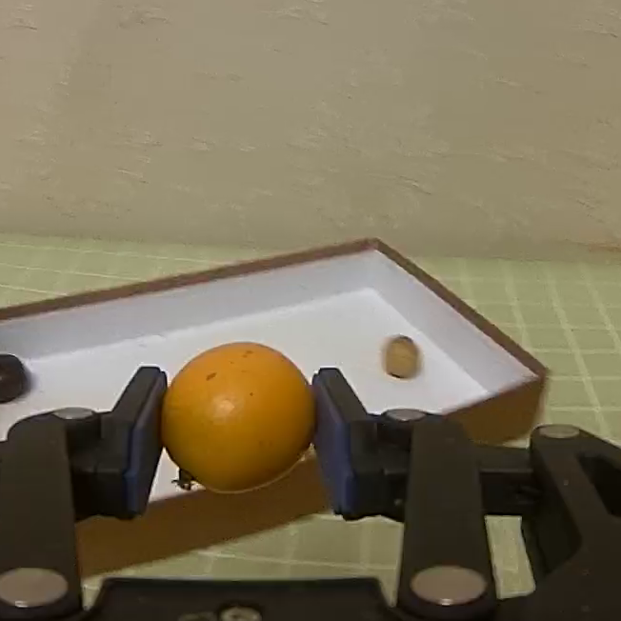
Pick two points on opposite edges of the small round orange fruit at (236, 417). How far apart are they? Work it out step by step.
Real size ≈ 3.0 cm
Endpoints: (190, 474), (285, 357)
Apparent size = √((285 − 190)² + (474 − 357)²) = 151 px
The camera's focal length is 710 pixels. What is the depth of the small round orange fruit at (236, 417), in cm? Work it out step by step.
Depth = focal length × real size / apparent size = 710 × 3.0 / 151 = 14.1 cm
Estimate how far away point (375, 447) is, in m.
0.109
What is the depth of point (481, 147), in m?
0.608
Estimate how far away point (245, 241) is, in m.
0.680
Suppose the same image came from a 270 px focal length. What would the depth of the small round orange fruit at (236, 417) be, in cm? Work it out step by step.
Depth = focal length × real size / apparent size = 270 × 3.0 / 151 = 5.4 cm
